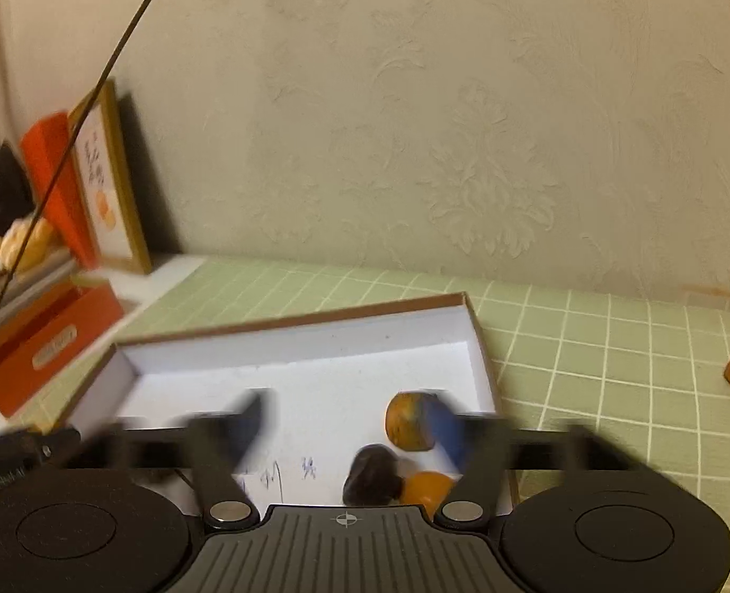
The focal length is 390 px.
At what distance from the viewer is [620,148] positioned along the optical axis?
10.12 inches

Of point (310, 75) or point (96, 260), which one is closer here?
point (310, 75)

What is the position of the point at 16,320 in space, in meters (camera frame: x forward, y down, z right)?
(0.445, 0.036, -0.548)

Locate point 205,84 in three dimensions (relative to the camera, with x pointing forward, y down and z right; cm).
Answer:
(42.5, -27.2, -20.0)

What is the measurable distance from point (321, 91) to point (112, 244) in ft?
1.72

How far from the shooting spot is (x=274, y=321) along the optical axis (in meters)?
0.31

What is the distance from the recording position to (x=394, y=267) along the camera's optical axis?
44.6 cm

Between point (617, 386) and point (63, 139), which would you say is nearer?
point (617, 386)

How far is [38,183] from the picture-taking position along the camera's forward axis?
26.10 inches

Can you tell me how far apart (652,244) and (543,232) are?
0.350ft

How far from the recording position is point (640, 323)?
0.867ft

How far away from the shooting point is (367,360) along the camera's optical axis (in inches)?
12.00

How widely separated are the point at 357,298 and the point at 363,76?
21.5cm

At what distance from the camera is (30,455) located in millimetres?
128

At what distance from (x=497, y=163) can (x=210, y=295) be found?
354 mm

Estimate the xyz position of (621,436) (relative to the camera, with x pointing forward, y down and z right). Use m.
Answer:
(0.193, 0.084, 0.157)

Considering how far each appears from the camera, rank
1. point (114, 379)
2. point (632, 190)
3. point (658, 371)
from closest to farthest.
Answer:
point (658, 371)
point (632, 190)
point (114, 379)

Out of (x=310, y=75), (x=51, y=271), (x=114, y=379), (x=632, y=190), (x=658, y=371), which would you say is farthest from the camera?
(x=51, y=271)

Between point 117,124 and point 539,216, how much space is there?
605mm

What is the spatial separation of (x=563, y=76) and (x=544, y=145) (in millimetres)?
64

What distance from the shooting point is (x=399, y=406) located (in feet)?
0.72

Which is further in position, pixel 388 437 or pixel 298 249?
pixel 298 249

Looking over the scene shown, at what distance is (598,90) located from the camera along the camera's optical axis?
24.1 centimetres
